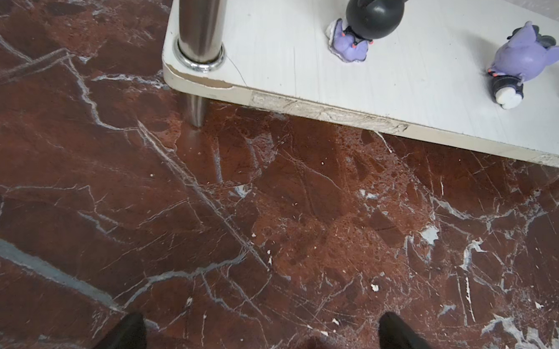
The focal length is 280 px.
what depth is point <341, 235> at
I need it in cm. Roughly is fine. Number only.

23

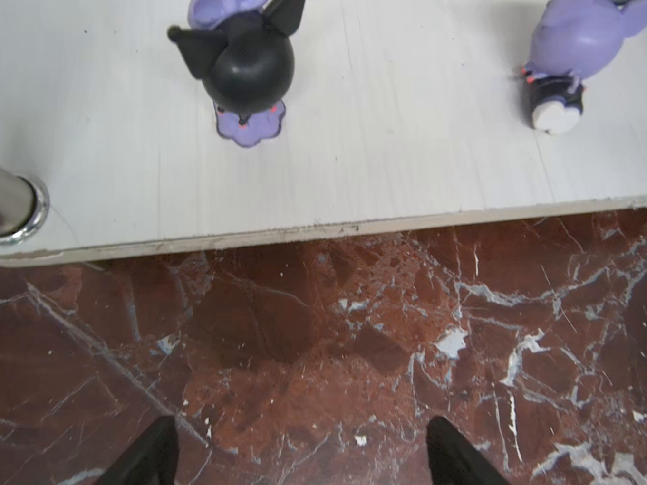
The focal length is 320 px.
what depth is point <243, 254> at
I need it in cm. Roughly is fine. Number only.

20

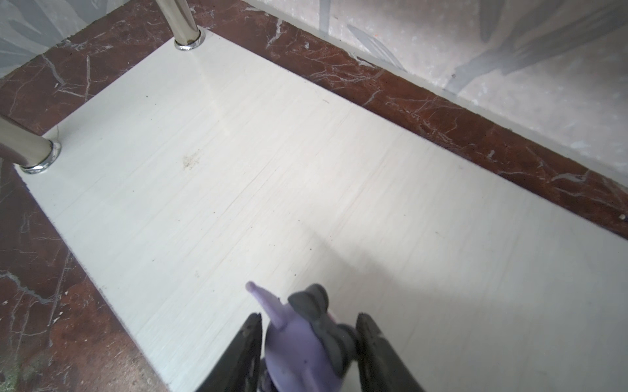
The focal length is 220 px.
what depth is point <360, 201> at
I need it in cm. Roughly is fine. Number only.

14

